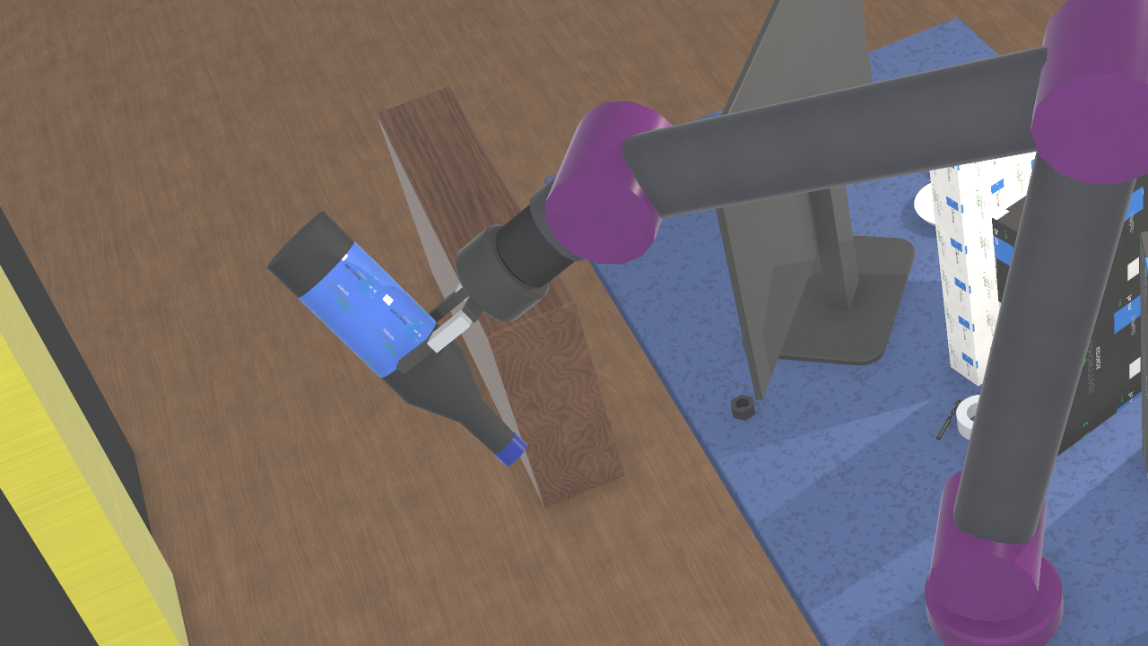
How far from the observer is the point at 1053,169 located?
4.417ft

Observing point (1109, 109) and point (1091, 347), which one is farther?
point (1091, 347)

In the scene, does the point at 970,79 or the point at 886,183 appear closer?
the point at 970,79

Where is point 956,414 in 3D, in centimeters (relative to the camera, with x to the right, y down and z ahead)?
(41.6, 9.9, 194.2)

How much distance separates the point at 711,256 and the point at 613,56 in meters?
1.829

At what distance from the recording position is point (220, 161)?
4.043 m

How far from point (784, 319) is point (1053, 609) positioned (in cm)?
43.9

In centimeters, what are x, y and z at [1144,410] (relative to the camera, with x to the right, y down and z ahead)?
(57.6, 8.8, 180.5)

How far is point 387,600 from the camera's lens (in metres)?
2.948

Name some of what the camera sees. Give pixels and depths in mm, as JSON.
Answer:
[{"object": "monitor", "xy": [809, 222], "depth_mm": 2026}]

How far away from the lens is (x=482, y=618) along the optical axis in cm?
287.5

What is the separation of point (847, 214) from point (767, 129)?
64.6 cm

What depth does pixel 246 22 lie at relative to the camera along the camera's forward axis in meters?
4.493

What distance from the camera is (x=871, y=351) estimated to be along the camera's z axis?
205.6 cm

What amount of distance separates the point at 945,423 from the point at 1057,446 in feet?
1.268

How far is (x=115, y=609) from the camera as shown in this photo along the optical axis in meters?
2.795

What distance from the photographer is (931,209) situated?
7.303 feet

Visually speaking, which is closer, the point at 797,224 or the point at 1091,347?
the point at 1091,347
